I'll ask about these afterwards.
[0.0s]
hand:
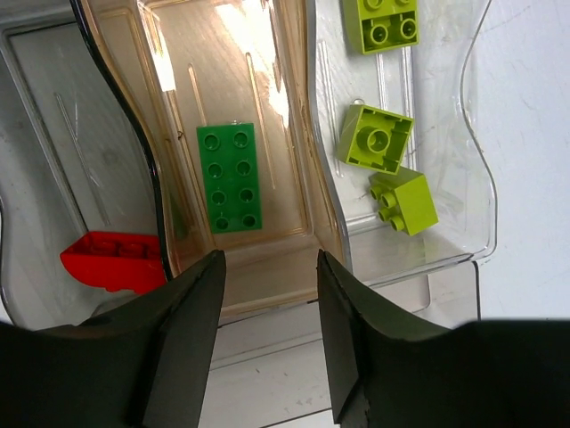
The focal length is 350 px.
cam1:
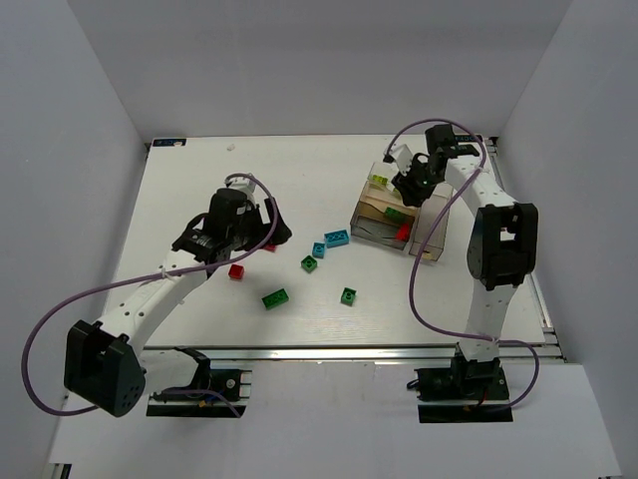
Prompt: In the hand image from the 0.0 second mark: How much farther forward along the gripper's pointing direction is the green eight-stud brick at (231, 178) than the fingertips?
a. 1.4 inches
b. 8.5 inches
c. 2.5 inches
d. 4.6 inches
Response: c

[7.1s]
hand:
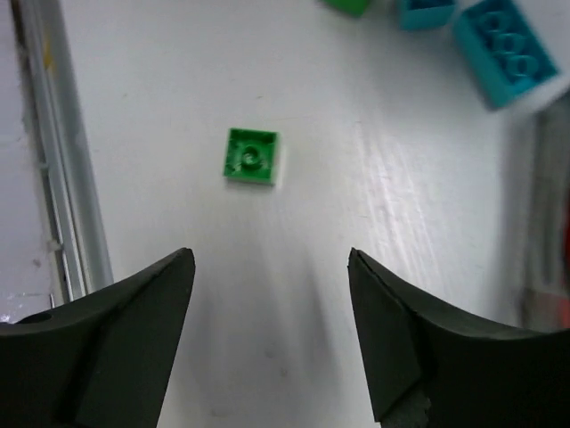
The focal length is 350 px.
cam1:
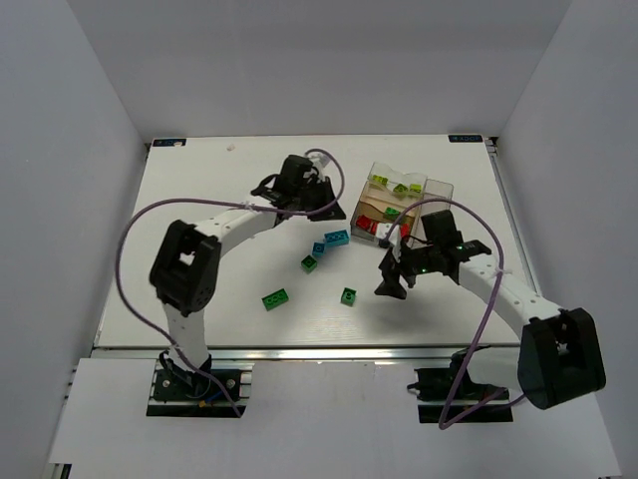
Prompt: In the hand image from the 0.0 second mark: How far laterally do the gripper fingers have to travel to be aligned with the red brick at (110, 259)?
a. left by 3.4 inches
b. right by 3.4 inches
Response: a

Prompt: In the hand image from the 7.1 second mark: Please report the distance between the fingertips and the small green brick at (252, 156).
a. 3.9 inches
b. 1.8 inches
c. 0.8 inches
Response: a

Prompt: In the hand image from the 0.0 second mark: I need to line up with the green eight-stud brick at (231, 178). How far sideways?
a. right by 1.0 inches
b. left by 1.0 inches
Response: b

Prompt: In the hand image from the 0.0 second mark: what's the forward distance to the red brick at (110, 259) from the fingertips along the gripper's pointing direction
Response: 0.7 inches

